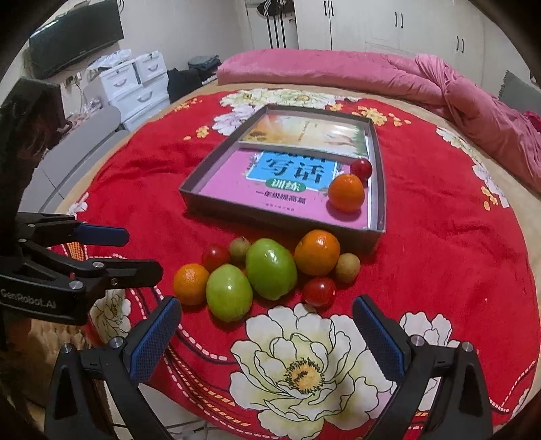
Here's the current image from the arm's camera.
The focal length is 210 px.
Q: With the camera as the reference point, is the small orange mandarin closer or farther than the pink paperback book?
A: closer
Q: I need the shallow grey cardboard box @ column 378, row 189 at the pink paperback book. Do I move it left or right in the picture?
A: left
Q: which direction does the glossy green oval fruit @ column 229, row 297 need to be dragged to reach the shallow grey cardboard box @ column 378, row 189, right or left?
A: right
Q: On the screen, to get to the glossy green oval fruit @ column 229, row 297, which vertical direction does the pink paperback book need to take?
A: down
